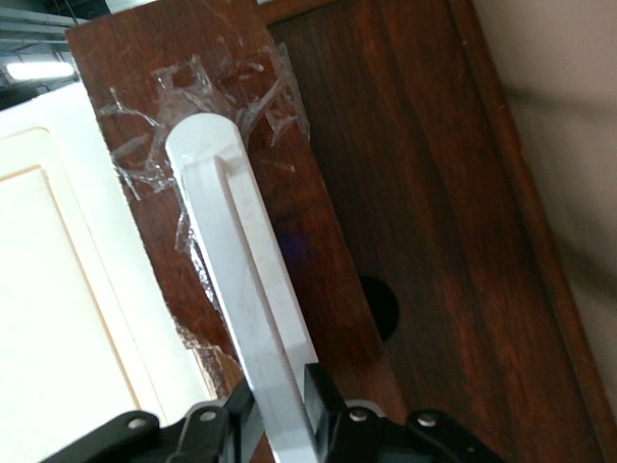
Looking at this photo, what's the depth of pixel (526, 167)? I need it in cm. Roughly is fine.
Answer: ~22cm.
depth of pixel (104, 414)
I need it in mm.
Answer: ~222mm.
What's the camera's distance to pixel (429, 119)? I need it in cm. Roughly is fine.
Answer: ~22cm.
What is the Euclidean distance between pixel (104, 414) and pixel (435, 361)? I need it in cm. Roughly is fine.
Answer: ~19cm.
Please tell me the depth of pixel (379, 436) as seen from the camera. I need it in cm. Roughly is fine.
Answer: ~10cm.
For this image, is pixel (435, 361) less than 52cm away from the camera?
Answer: Yep.
